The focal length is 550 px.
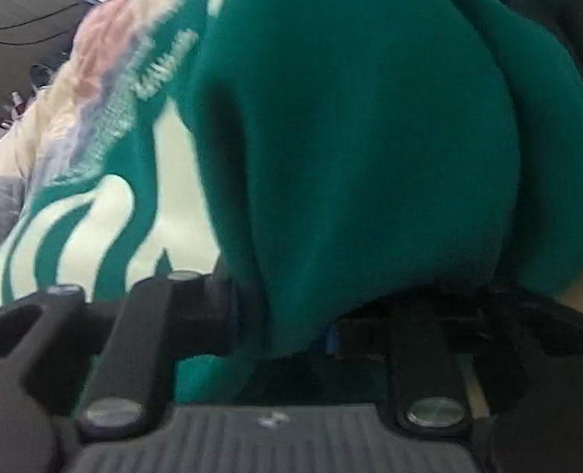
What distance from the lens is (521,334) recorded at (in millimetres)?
77

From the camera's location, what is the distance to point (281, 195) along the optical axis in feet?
0.291

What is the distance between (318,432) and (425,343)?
2.6cm

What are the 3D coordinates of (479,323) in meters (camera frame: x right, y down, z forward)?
(0.031, 0.016, 0.088)

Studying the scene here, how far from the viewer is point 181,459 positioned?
5.4 centimetres

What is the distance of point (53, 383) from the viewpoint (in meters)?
0.072

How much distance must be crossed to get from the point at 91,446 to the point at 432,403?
4.0cm

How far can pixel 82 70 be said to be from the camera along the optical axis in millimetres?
644

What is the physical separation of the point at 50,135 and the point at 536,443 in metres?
0.789

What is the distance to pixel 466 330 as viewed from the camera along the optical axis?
0.088 meters

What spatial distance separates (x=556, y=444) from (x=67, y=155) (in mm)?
673

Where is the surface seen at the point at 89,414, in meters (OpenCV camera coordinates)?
(-0.023, 0.022, 0.060)

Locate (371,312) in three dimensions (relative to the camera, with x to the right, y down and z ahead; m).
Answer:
(0.014, 0.014, 0.096)

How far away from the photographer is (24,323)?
3.20 inches

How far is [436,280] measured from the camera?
0.312 feet

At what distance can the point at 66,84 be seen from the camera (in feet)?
2.466

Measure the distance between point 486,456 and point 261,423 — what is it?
2.5 centimetres
